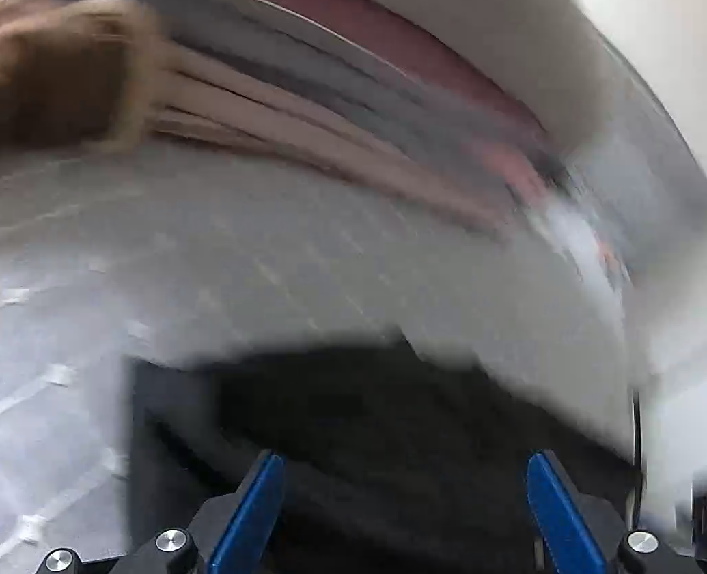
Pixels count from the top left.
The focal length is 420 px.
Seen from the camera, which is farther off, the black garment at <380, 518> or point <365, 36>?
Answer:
My answer is point <365, 36>.
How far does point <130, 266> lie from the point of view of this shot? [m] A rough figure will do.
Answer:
0.35 m.
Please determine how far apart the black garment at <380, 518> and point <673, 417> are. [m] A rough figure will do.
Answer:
Around 2.32 m.
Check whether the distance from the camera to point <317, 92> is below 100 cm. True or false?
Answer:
True.
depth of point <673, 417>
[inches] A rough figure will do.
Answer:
The depth is 69 in.
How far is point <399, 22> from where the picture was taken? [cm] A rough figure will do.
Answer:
51 cm or so.
